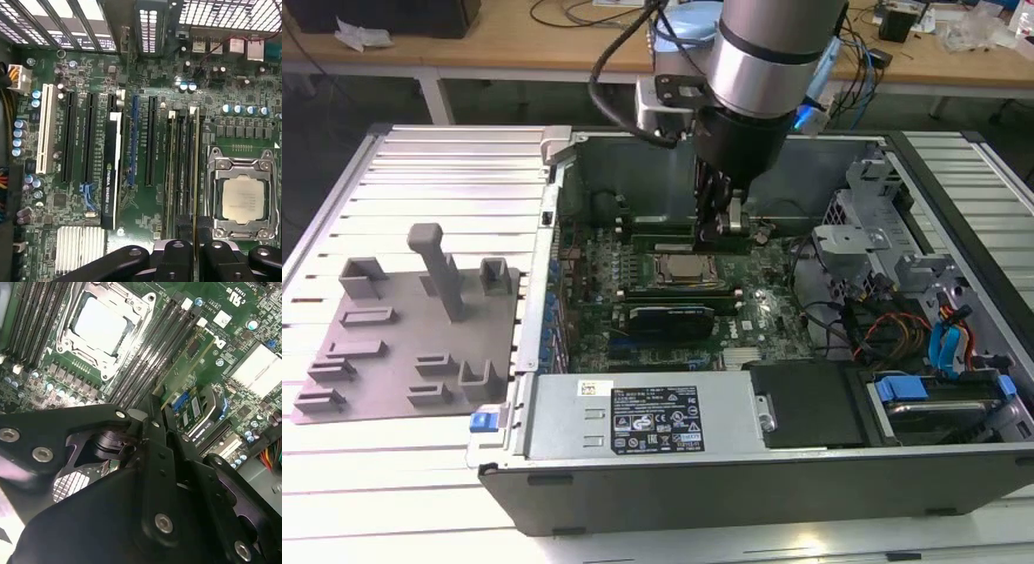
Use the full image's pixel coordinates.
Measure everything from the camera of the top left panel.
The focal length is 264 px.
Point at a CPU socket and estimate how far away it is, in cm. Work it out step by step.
Location: (241, 197)
Edges: (241, 157), (241, 240)
Size in the image = 240 - 157 = 83 px
Real size ≈ 8.4 cm
Distance from the camera = focal length · real size / size in the image = 264 · 8.4 / 83 = 26.7 cm
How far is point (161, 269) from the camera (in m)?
0.094
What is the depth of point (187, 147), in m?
0.270
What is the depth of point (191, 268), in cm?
9.9
